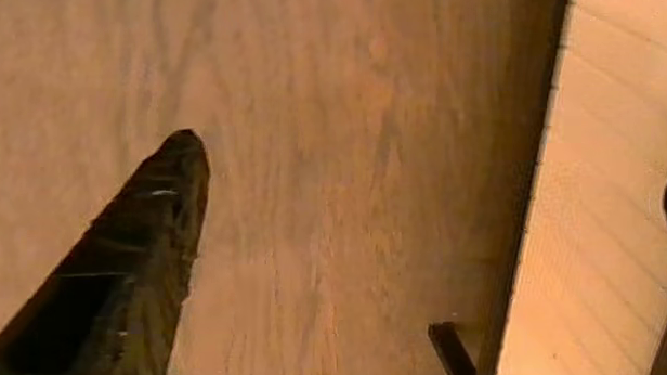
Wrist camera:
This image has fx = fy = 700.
From the viewpoint of this photo, point column 644, row 13 is twenty-six centimetres away.
The distance of point column 293, row 348 from point column 644, row 13 is about thirty-seven centimetres.
Point column 293, row 348 sits fifty-four centimetres from the camera.
The distance from the camera to point column 286, row 76 is forty-four centimetres.
